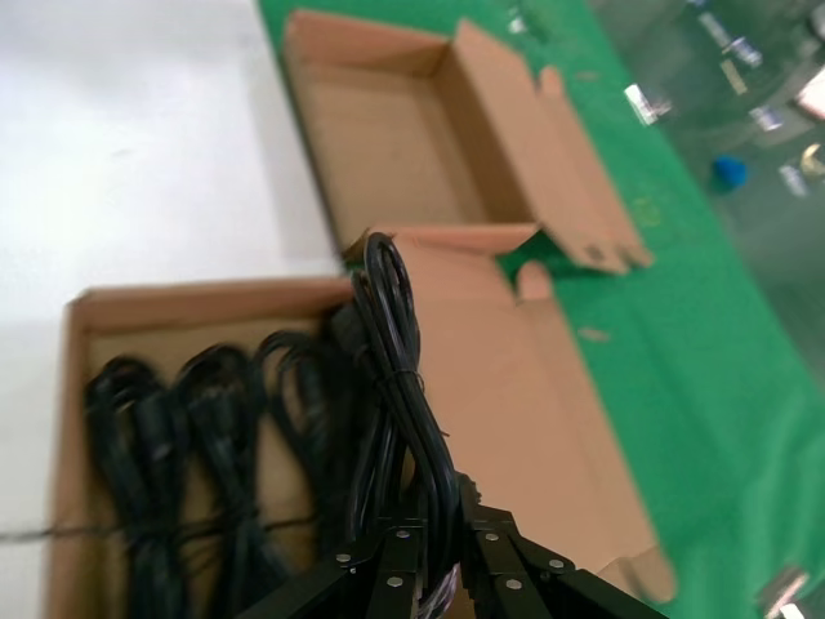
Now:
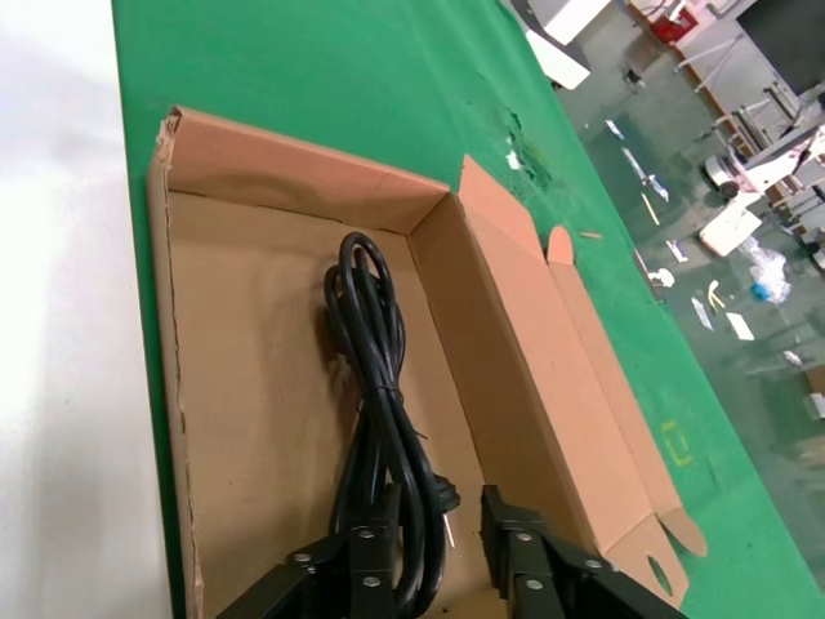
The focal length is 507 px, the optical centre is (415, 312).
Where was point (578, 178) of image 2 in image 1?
[579, 33]
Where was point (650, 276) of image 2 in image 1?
[644, 104]
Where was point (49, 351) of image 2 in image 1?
[260, 124]
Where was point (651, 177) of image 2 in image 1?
[737, 41]
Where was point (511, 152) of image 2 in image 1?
[514, 19]
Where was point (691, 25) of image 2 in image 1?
out of view
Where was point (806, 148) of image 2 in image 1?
out of view
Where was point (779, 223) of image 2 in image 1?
out of view
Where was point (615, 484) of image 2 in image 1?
[570, 209]
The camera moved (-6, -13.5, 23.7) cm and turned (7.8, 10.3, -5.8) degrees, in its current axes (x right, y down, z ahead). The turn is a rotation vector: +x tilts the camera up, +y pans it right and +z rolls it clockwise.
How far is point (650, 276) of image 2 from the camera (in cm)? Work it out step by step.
Match in image 1: (644, 104)
Lens distortion: small
With the camera's turn undone = (644, 104) rotated by (-7.8, -10.3, 5.8) degrees = (549, 208)
Parallax in x = 549 - 650 = -101 px
Pixels from centre = 549 - 415 = 134 px
Depth = (focal length × move right - pixels from centre × move ahead) / parallax = (507 × (-6) - 134 × 23.7) / (-101) = (-3042 - 3175.8) / (-101) = -6217.8 / (-101) = 61.6 cm
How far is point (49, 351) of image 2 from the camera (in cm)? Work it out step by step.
Match in image 1: (260, 124)
Lens distortion: small
With the camera's turn undone = (260, 124) rotated by (-7.8, -10.3, 5.8) degrees = (180, 170)
Parallax in y = 170 - 351 = -181 px
Pixels from centre = 170 - 312 = -142 px
Depth = (focal length × move down - pixels from centre × move ahead) / parallax = (507 × (-13.5) - (-142) × 23.7) / (-181) = (-6844.5 - (-3365.4)) / (-181) = -3479.1 / (-181) = 19.2 cm
